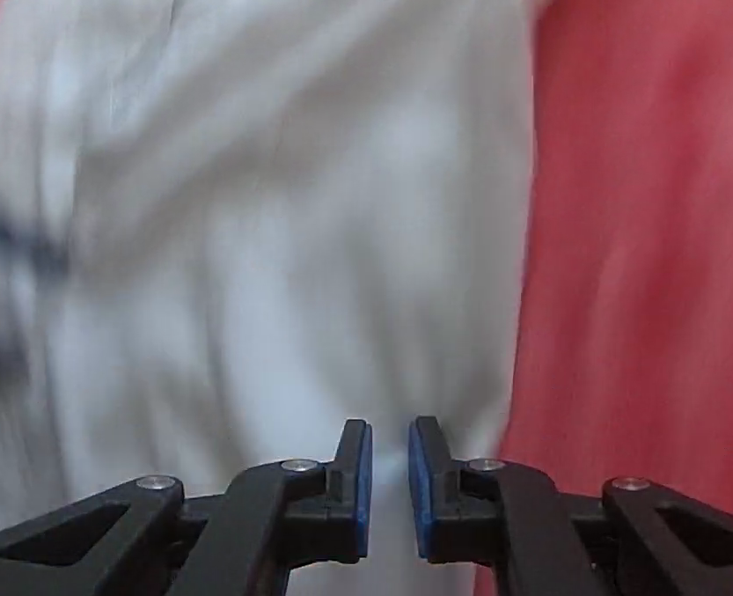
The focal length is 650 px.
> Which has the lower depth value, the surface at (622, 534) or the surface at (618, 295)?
surface at (622, 534)
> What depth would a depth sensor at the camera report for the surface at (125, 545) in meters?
0.070
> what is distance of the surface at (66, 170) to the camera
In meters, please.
0.291
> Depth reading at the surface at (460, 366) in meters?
0.161
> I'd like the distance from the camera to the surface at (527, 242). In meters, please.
0.162
